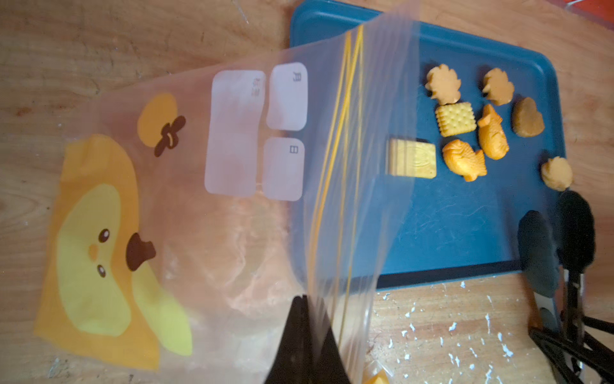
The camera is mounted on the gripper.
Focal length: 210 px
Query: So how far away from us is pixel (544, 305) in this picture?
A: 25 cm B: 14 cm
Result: A
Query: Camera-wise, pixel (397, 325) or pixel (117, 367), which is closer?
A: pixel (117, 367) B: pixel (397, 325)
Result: A
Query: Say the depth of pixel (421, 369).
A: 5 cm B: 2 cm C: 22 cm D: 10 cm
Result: C
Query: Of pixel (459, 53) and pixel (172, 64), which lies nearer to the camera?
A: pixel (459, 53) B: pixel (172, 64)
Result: B
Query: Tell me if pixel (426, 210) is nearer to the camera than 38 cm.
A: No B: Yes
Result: B
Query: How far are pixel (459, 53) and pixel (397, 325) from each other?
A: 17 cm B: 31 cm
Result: B
